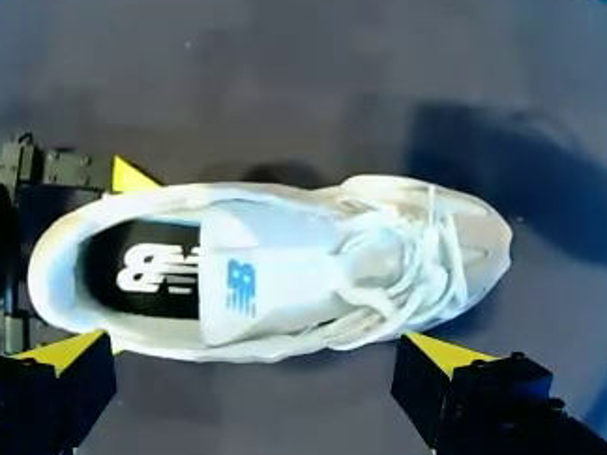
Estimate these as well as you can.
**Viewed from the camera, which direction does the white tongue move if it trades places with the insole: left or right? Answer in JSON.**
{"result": "left"}

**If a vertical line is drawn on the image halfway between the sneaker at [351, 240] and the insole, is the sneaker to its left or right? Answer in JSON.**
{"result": "right"}

